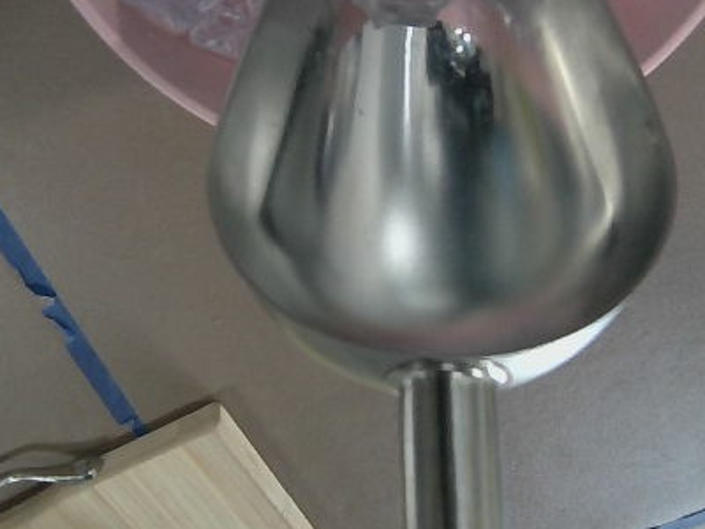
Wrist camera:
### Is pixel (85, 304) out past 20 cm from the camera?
Yep

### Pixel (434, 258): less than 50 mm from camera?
Nope

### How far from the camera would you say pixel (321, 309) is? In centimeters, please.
13.2

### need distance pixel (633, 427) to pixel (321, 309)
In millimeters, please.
336

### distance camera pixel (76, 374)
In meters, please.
0.372

